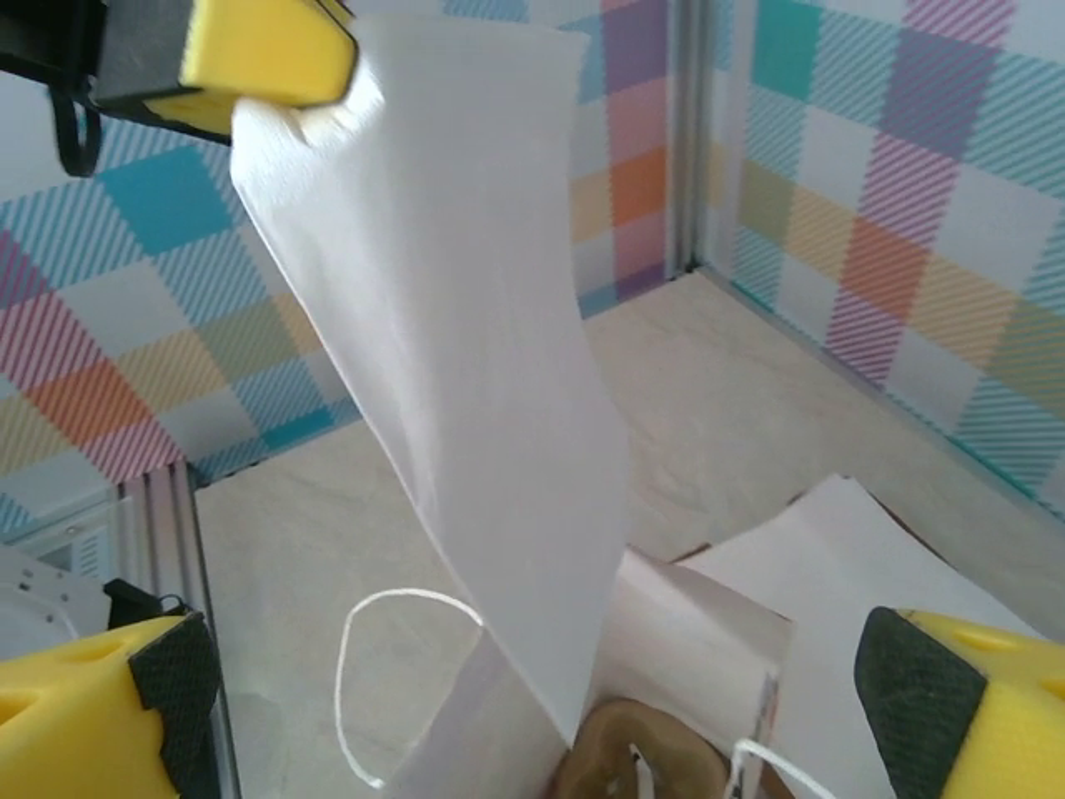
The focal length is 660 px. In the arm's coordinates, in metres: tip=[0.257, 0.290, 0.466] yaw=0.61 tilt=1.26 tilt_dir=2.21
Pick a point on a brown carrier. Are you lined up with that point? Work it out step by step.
Brown carrier: at (666, 758)
Going straight down, the gripper lands: below the picture
Error right in the picture ≈ 0.055 m
Error up in the picture ≈ 0.115 m
Picture right, in the arm's axes = (cos(yaw), sin(yaw)) = (cos(0.61), sin(0.61)) = (0.820, 0.573)
Picture up, in the arm's axes = (-sin(yaw), cos(yaw)) = (-0.573, 0.820)
Move = error right · picture right + error up · picture up = 0.055 · (0.820, 0.573) + 0.115 · (-0.573, 0.820) = (-0.021, 0.126) m
New position = tip + move = (0.257, 0.290) + (-0.021, 0.126) = (0.236, 0.416) m
Length of the move = √((-0.021)² + 0.126²) = 0.128 m
Lined up (within 0.02 m)? 0.128 ≥ 0.02, so no
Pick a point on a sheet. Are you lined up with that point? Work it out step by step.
Sheet: at (468, 368)
Going straight down, the gripper lands: below the picture
Error right in the picture ≈ -0.020 m
Error up in the picture ≈ 0.093 m
Picture right, in the arm's axes = (cos(yaw), sin(yaw)) = (cos(0.61), sin(0.61)) = (0.820, 0.573)
Picture up, in the arm's axes = (-sin(yaw), cos(yaw)) = (-0.573, 0.820)
Move = error right · picture right + error up · picture up = -0.020 · (0.820, 0.573) + 0.093 · (-0.573, 0.820) = (-0.070, 0.065) m
New position = tip + move = (0.257, 0.290) + (-0.070, 0.065) = (0.187, 0.355) m
Length of the move = √((-0.070)² + 0.065²) = 0.096 m
Lined up (within 0.02 m)? 0.096 ≥ 0.02, so no
